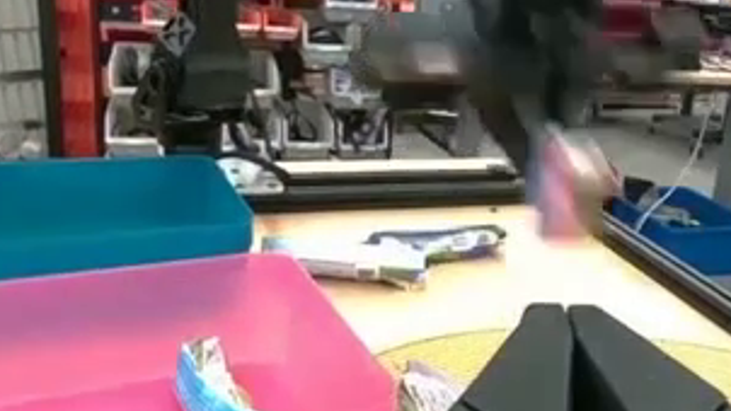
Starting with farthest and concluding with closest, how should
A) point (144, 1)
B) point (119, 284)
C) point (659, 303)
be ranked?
1. point (144, 1)
2. point (659, 303)
3. point (119, 284)

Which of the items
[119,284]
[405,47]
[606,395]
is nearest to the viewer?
[606,395]

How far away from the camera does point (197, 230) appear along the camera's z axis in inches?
18.99

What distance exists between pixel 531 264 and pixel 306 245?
0.192 m

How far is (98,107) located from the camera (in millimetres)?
2550

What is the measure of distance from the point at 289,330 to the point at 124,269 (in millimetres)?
95

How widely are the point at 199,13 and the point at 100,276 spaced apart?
0.306m

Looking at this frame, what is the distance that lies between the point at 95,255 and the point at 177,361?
0.079m

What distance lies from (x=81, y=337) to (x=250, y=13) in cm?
199.6

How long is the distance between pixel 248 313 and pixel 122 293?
0.069 meters

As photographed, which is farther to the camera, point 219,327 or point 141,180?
point 141,180

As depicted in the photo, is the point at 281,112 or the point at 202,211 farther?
the point at 281,112

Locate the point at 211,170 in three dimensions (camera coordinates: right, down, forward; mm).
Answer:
(-113, -27, 614)

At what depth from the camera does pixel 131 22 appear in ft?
8.046

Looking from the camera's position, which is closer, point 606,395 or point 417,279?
point 606,395

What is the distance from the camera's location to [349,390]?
38.4 centimetres

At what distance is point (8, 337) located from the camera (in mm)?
443

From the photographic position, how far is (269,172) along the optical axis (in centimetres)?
80.9

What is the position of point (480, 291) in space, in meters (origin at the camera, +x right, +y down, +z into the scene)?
(0.092, 0.068, 0.616)

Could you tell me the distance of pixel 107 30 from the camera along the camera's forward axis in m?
2.489

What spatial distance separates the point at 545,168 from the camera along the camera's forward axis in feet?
1.230

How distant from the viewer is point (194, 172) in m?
0.618

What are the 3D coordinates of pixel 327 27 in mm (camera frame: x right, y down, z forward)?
(-102, -523, 2340)
